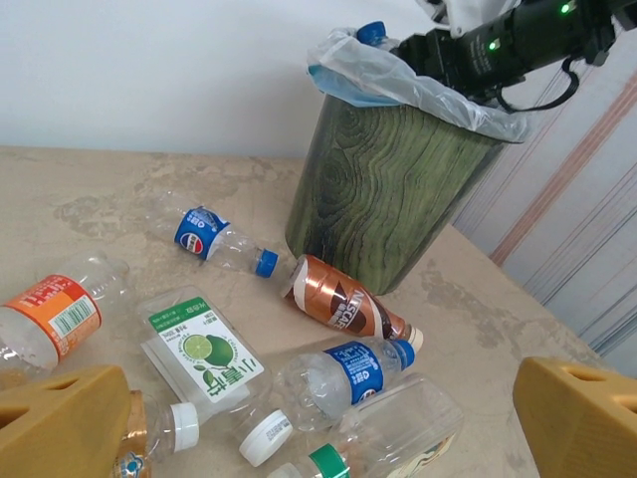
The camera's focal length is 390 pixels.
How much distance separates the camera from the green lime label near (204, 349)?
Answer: It's 12.3 in away.
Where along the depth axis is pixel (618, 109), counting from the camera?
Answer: Depth: 23.9 in.
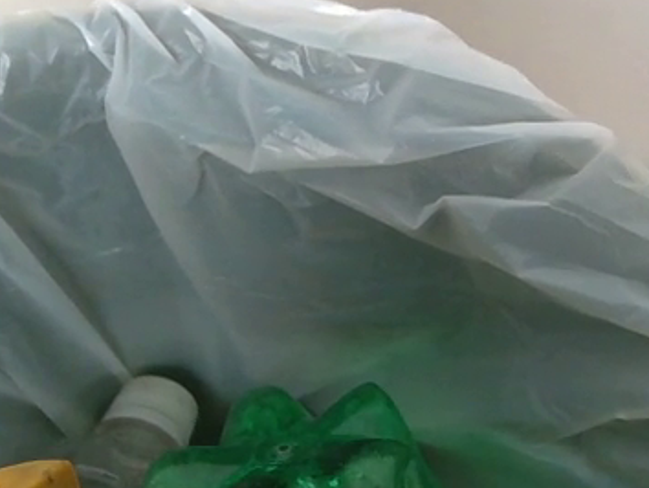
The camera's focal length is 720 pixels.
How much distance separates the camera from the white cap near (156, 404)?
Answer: It's 9.3 in away.
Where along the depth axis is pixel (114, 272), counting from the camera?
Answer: Depth: 7.8 in.
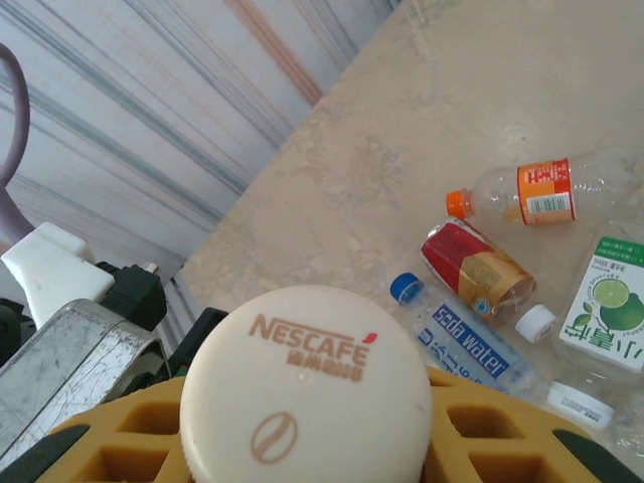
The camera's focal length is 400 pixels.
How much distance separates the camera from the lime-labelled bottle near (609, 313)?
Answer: It's 11.6 in away.
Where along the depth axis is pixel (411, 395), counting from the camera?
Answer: Depth: 2.2 in.
